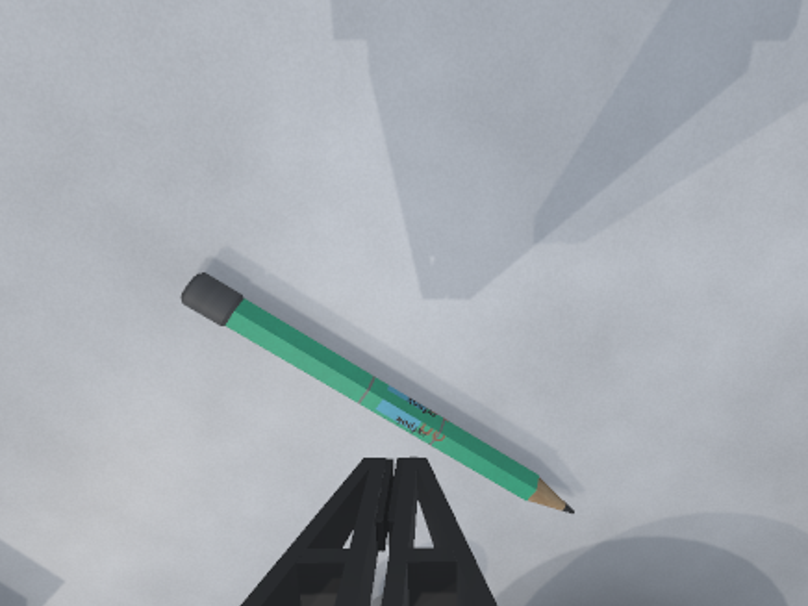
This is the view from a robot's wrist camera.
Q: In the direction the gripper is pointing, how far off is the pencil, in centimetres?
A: The axial distance from the jaws to the pencil is 3.6 centimeters.
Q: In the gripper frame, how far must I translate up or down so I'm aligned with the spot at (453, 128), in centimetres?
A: In gripper coordinates, the vertical delta from the gripper's pointing axis to the spot at (453, 128) is 6.0 centimeters up.
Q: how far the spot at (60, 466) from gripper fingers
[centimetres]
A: Distance from the fingertips to the spot at (60, 466): 11.2 centimeters.
